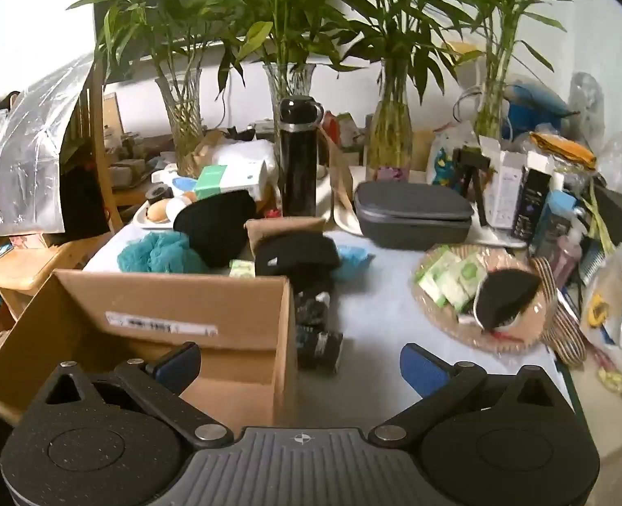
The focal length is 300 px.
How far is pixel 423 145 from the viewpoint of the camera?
2.617 feet

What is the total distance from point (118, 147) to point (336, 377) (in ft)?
4.212

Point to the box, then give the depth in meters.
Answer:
[142, 314], 0.263 meters

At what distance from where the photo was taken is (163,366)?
3.54 inches

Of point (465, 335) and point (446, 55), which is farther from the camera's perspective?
point (446, 55)

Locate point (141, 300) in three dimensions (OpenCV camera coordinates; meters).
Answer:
(-0.159, 0.043, 0.255)

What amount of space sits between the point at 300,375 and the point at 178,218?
0.987 feet

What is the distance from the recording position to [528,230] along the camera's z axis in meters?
0.520

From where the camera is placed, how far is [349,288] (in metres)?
0.464

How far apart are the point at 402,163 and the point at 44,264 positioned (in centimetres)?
90.4

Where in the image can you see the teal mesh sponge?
(158, 255)

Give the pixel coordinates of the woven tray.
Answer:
(446, 323)

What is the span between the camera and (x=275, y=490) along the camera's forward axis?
0.127ft

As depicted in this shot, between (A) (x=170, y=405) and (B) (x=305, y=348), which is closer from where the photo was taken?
(A) (x=170, y=405)

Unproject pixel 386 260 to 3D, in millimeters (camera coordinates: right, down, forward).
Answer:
(128, 13, 513)

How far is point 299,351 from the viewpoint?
1.137 feet

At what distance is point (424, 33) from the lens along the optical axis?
512mm

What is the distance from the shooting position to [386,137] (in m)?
0.638

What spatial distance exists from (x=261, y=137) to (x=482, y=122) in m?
0.705

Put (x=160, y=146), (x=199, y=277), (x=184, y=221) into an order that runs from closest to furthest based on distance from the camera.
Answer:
(x=199, y=277) < (x=184, y=221) < (x=160, y=146)
